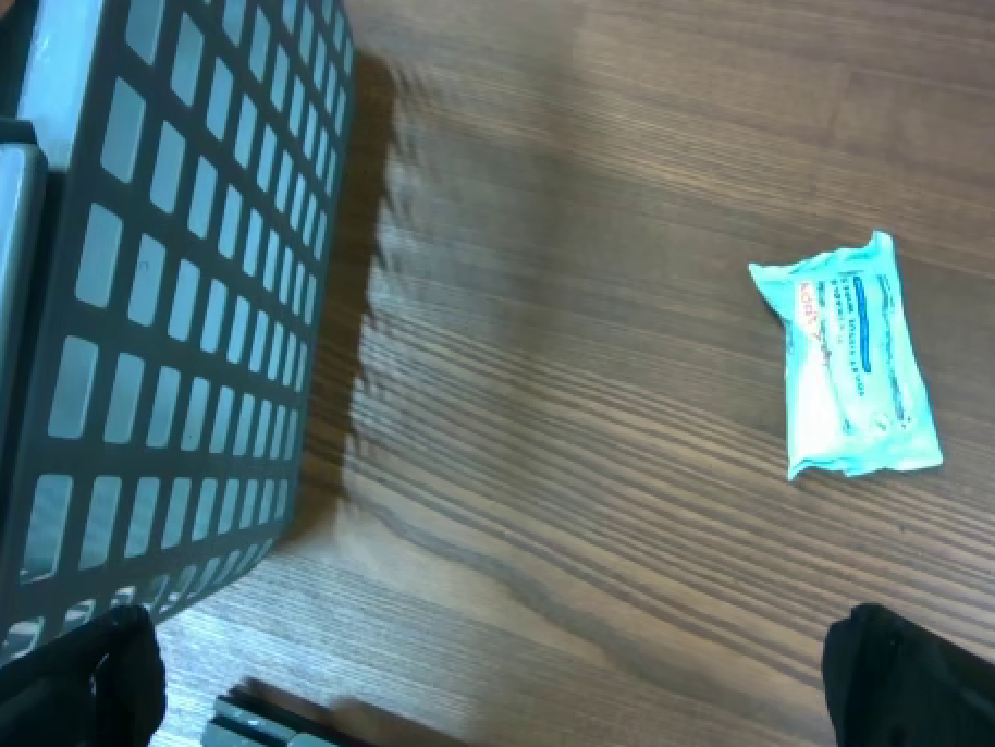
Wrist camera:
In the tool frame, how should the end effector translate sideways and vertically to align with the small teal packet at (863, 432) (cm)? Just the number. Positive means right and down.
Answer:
18.1, 10.1
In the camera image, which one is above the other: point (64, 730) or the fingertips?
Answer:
the fingertips
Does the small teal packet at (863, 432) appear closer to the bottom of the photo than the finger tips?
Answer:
no
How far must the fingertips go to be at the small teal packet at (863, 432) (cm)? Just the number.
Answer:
31.6
